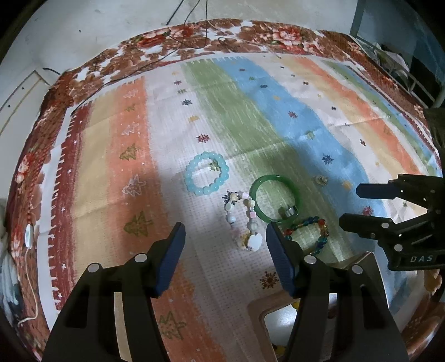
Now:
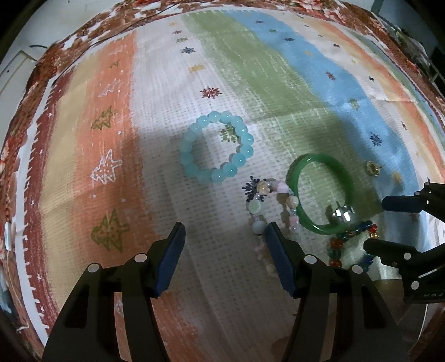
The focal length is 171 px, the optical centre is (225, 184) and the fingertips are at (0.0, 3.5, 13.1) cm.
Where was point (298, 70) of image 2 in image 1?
[266, 114]
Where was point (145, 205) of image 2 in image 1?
[163, 208]
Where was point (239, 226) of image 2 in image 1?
[220, 219]
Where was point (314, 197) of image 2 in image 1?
[269, 202]
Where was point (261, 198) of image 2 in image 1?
[233, 203]
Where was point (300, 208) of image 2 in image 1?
[258, 208]
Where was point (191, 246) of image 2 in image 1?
[191, 231]
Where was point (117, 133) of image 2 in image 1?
[141, 164]
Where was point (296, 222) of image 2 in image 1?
[254, 216]
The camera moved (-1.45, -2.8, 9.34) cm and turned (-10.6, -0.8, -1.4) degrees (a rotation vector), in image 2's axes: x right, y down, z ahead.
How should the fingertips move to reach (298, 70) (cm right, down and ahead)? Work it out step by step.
Same point in image 1: (266, 114)
Lens distortion: too large to triangulate
Estimated depth ≈ 19.1 cm
Right of the camera ≈ 10.5 cm
Down from the camera ≈ -16.5 cm
From the fingertips = (right, down, depth) − fingertips = (10.5, -16.5, 19.1) − (0.0, 3.5, 13.1) = (10.5, -20.0, 6.0) cm
Between the fingers? no
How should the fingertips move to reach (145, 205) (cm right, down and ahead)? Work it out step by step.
Same point in image 1: (163, 208)
Lens distortion: small
Without the rotation = (163, 208) rotated by (10.6, 0.8, 1.4) degrees = (166, 175)
Shift in y = 175 − 205 = -30 px
Pixels from centre = 175 − 184 = -9 px
Depth = (focal length × move down − pixels from centre × move ahead) ÷ shift = (171 × (-2.8) − (-9) × 9.34) ÷ (-30) = (-478.8 − (-84.06)) ÷ (-30) = -394.74 ÷ (-30) = 13.2 cm
Right of the camera ≈ -6.7 cm
Down from the camera ≈ 1.8 cm
From the fingertips = (right, down, depth) − fingertips = (-6.7, 1.8, 13.2) − (0.0, 3.5, 13.1) = (-6.7, -1.7, 0.1) cm
Between the fingers? no
